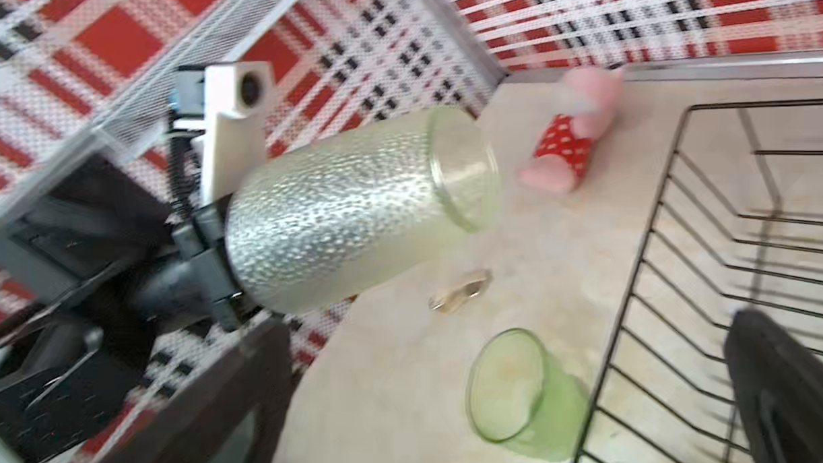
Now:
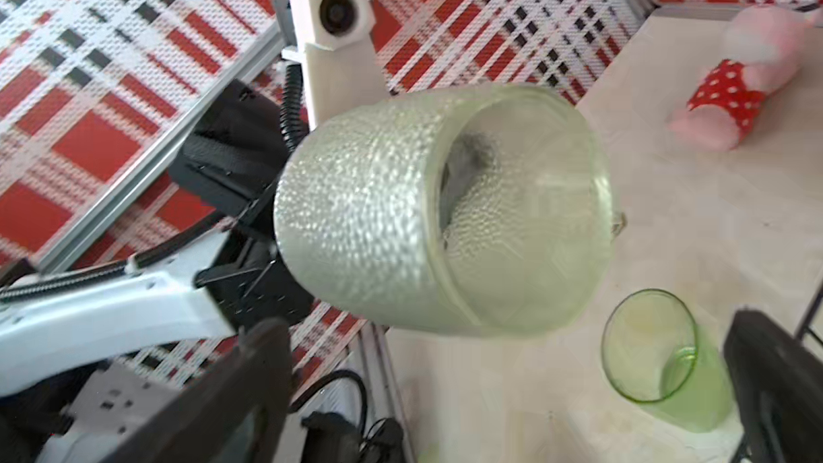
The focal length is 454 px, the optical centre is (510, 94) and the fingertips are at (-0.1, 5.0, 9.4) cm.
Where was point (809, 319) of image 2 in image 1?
[622, 319]
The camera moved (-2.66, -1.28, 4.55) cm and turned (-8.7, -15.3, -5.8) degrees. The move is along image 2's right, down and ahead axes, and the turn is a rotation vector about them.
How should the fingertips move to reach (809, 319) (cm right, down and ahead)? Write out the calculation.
Same point in image 1: (622, 319)
Lens distortion: small
Corrected for the turn = (622, 319) rotated by (8.7, 15.3, 5.8) degrees = (729, 272)
Parallax in x = 729 − 809 = -80 px
Pixels from centre = 729 − 510 = 219 px
Depth = (focal length × move right − pixels from centre × move ahead) / parallax = (454 × (-2.66) − 219 × 4.55) / (-80) = (-1207.64 − 996.45) / (-80) = -2204.09 / (-80) = 27.6 cm
Right of the camera ≈ 18.2 cm
Down from the camera ≈ 12.9 cm
Offset = (right, down, depth) − fingertips = (18.2, 12.9, 27.6) − (-0.1, 5.0, 9.4) = (18.3, 7.9, 18.2) cm
Is that point where the fingertips would close? no
